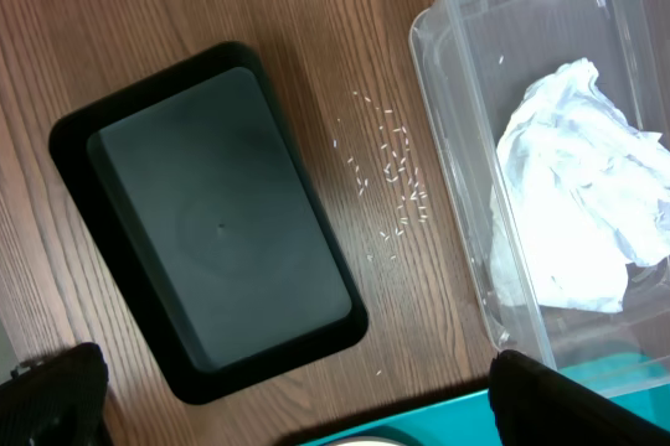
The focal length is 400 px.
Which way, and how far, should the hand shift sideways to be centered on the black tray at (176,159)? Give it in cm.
left 11.1
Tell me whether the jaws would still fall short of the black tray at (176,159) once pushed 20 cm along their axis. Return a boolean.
True
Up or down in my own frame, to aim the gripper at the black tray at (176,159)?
down
